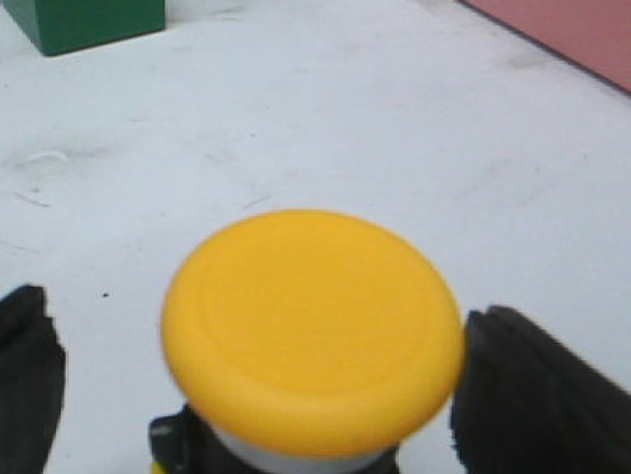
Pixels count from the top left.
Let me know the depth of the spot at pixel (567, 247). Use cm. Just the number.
22.9
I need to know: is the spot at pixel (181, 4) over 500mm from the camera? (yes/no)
no
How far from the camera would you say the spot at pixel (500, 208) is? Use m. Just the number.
0.239
